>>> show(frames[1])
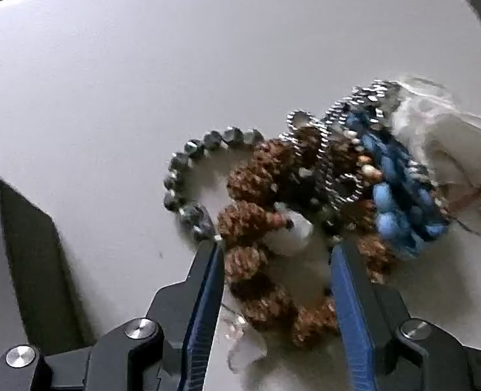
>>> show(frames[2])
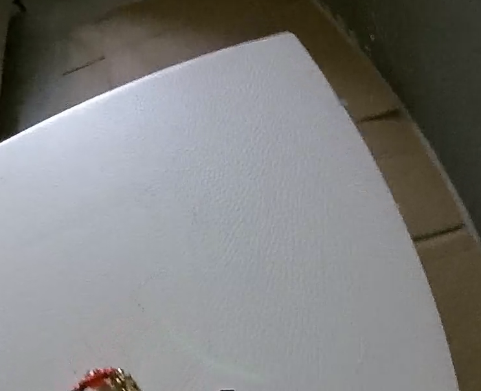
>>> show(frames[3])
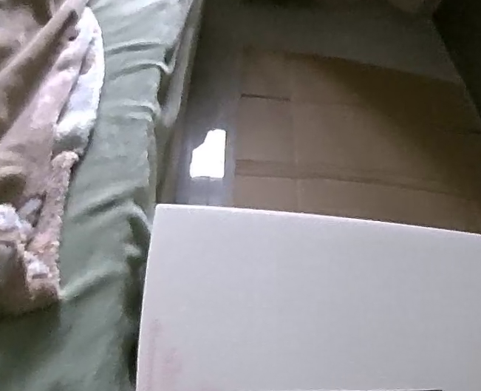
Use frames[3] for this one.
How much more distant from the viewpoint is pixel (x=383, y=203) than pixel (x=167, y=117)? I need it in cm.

about 41.8 cm

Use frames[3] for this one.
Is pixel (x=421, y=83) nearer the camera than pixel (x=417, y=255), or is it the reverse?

pixel (x=417, y=255)

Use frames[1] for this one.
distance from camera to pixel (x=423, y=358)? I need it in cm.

about 7.1 cm

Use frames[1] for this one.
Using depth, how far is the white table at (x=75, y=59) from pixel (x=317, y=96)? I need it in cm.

about 13.3 cm

